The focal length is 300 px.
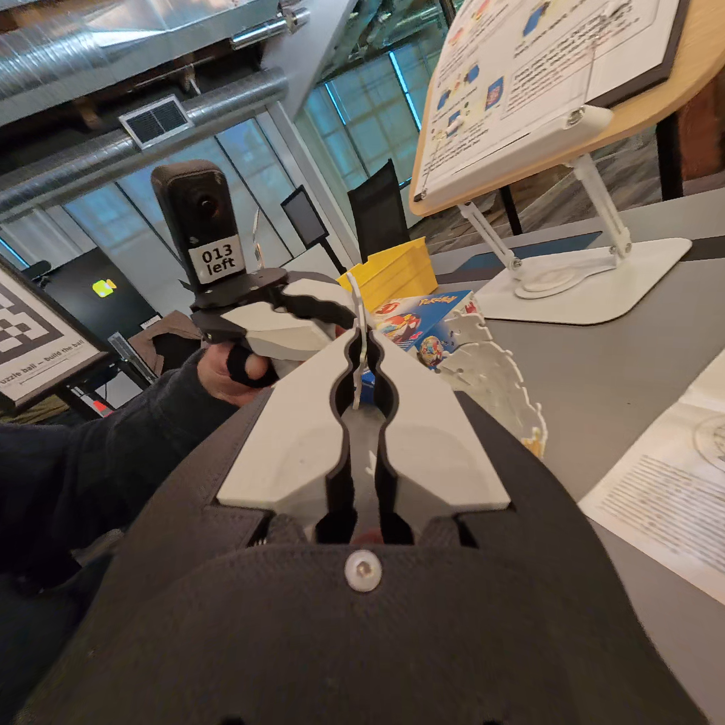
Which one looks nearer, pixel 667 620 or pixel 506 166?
pixel 667 620

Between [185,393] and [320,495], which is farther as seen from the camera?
[185,393]

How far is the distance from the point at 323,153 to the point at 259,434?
593.5 centimetres

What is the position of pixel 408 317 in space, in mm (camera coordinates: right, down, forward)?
(66, -65, 439)

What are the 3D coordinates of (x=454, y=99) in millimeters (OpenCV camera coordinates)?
(120, -345, 399)

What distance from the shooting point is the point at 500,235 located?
2.967m

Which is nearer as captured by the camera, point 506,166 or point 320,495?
point 320,495

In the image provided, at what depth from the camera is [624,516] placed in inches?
6.62

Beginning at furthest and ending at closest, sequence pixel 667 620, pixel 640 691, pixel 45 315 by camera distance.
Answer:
pixel 45 315 → pixel 667 620 → pixel 640 691

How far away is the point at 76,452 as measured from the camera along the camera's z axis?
0.340m

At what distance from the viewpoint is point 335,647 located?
0.042 metres

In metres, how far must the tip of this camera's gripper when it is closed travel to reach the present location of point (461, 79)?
0.438

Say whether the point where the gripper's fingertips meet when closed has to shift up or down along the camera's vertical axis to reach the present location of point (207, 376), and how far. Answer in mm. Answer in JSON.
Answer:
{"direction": "down", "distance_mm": 26}

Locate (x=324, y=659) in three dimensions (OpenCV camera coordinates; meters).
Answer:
(-0.005, 0.040, 0.041)

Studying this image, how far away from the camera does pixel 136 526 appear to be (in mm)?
59

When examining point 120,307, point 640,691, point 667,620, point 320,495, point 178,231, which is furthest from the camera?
point 120,307

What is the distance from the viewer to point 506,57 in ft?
1.073

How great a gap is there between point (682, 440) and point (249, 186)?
568.6 cm

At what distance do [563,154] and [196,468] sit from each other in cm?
35.3

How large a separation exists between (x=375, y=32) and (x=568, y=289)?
5.879 meters

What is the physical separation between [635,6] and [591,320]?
0.776 feet

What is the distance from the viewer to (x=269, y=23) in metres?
3.104

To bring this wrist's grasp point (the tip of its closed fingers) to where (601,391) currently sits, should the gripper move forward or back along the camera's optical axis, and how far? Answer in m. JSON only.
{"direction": "forward", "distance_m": 0.086}

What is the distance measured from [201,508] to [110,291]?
419.7 centimetres

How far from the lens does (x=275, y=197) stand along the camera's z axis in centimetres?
494.6

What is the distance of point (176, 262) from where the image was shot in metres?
4.365

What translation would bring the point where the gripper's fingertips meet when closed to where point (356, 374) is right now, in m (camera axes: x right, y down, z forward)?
(-0.003, 0.021, -0.003)
